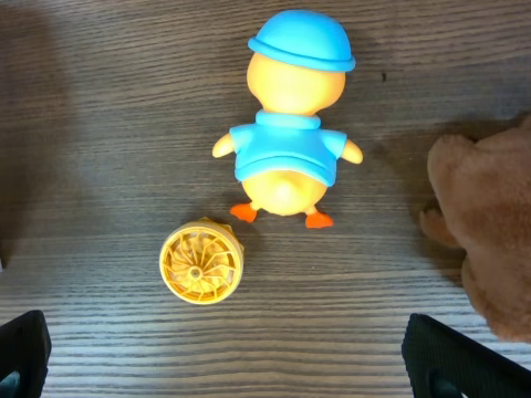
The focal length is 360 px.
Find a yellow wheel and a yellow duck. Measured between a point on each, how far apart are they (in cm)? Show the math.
Yellow wheel: at (201, 258), depth ≈ 21.7 cm
Yellow duck: at (290, 150), depth ≈ 17.7 cm
Difference across the image ≈ 7.6 cm
Depth difference = 21.7 - 17.7 = 4.0 cm
Total distance = sqrt(difference across the image^2 + depth difference^2) = sqrt(7.6^2 + 4.0^2) = 8.6 cm
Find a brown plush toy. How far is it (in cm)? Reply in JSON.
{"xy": [509, 178], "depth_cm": 15.0}
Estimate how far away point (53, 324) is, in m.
0.266
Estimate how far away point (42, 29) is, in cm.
22.6
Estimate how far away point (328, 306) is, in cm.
23.6
